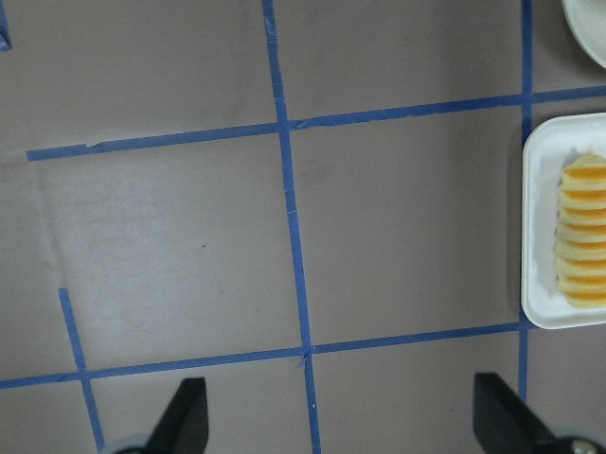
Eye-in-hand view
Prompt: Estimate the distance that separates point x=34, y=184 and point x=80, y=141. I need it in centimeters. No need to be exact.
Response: About 6 cm.

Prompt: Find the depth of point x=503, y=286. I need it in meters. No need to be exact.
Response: About 0.47 m.

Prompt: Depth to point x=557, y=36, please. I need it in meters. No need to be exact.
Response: About 0.41 m.

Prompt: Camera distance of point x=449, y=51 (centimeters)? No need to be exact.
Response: About 41 cm.

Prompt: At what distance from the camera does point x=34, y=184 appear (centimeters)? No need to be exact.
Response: About 43 cm.

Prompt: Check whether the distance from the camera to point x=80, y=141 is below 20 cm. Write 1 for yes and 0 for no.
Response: 0

